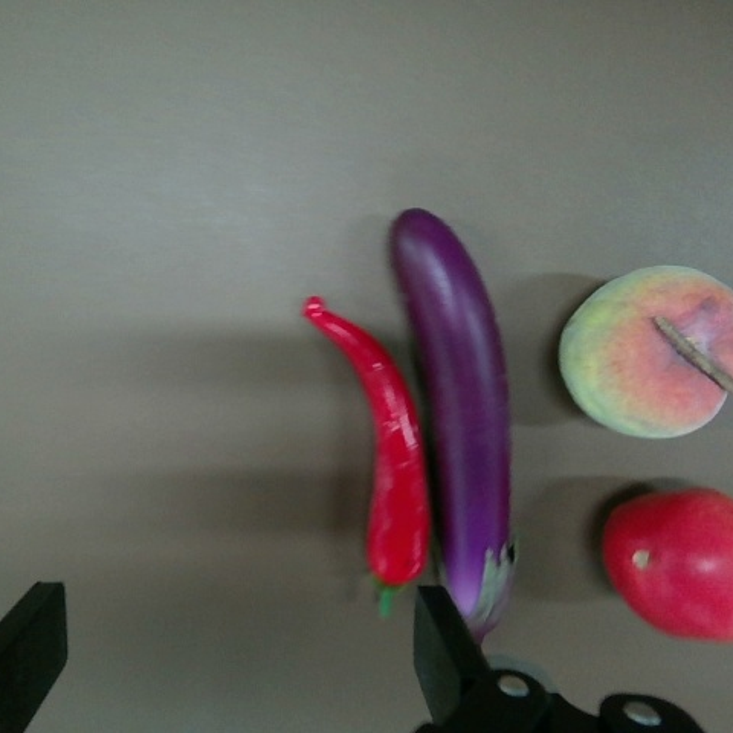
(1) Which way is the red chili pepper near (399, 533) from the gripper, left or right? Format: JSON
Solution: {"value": "right"}
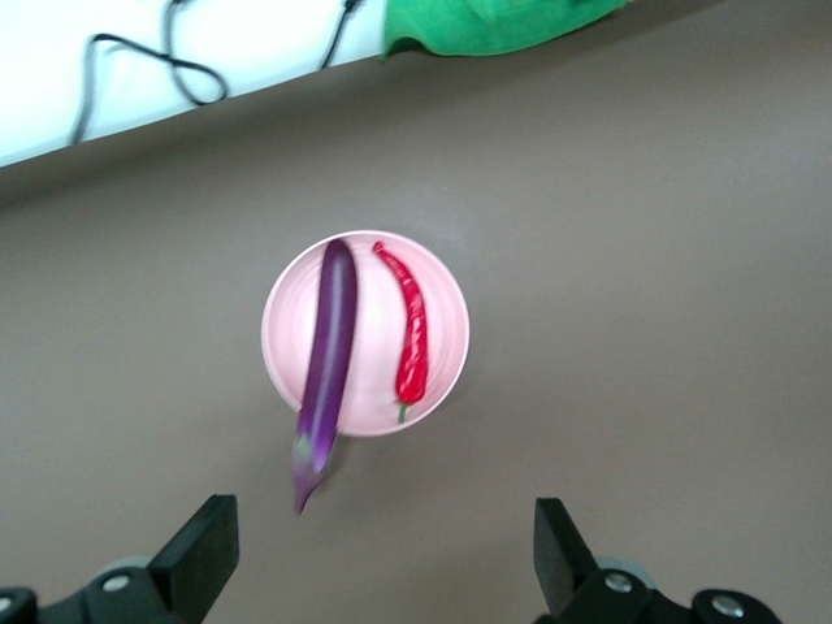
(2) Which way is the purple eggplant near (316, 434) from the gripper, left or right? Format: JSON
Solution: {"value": "left"}
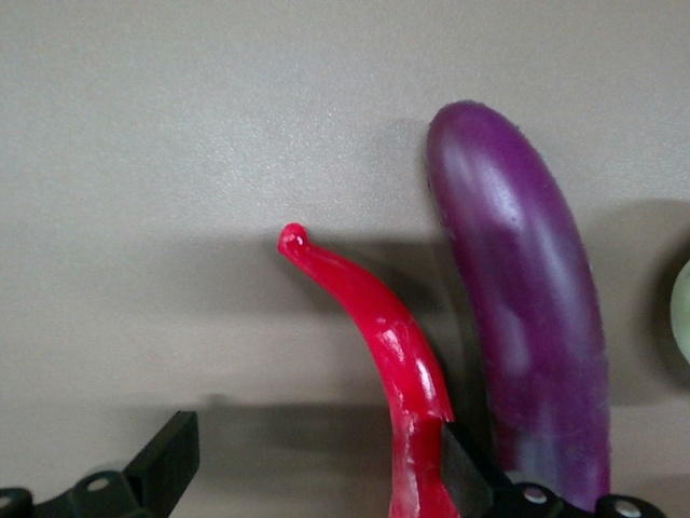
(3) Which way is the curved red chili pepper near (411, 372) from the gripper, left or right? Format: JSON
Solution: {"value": "right"}
